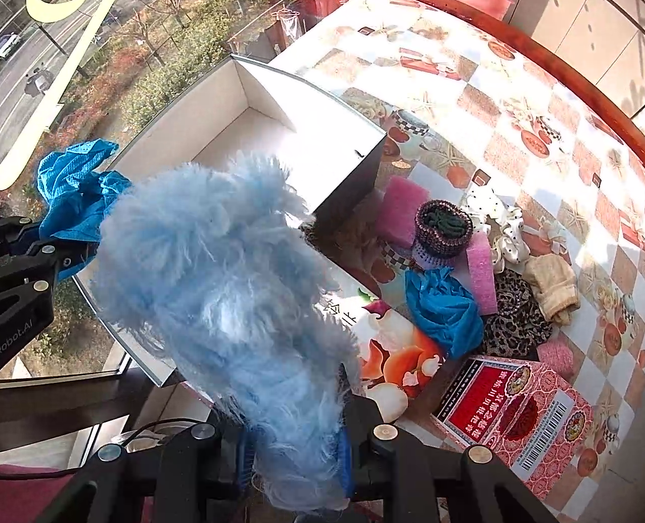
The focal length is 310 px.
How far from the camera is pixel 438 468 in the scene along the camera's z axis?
0.063 meters

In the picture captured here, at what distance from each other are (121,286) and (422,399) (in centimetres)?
29.0

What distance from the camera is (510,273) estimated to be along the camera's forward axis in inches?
12.10

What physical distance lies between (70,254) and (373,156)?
236 mm

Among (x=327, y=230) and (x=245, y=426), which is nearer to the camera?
(x=245, y=426)

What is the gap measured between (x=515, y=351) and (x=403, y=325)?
0.135 meters

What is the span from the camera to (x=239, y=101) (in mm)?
350

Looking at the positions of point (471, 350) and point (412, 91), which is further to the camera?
point (412, 91)

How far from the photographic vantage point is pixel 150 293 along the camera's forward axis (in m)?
0.076

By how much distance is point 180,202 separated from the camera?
0.265 ft

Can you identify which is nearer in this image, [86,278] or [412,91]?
[86,278]

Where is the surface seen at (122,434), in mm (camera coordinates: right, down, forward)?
(-499, 426, 574)

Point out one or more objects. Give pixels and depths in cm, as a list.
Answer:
- knitted pouch (443,230): 25.9 cm
- cream sock (553,284): 25.9 cm
- fluffy pale-blue duster (224,280): 7.9 cm
- table (485,98): 37.2 cm

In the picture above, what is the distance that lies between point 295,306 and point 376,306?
0.562 ft

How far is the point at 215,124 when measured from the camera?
1.133 ft

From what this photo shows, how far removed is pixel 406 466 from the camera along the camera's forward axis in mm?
60

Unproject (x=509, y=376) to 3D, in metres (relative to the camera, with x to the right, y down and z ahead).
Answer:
(0.135, 0.077, 0.182)

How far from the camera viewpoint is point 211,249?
80 mm
